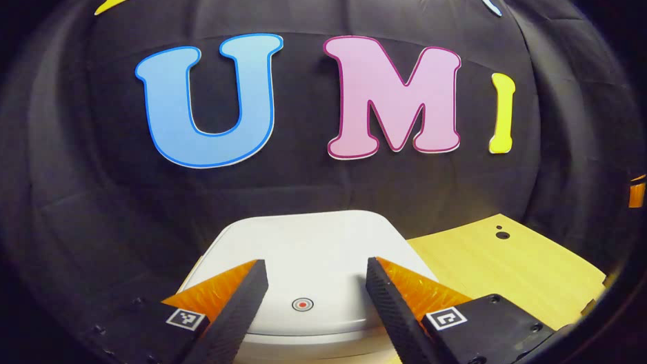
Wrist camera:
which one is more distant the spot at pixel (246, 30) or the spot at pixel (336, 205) The spot at pixel (336, 205)
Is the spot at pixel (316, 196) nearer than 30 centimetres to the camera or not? No
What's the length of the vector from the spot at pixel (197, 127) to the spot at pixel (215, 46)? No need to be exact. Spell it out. Twenty centimetres
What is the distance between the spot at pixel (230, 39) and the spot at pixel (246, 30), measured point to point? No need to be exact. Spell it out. Four centimetres
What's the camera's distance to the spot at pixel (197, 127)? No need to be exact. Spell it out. Thirty-nine centimetres
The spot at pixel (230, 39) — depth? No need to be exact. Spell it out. Thirty-two centimetres
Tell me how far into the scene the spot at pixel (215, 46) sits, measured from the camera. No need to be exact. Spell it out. Thirty-two centimetres
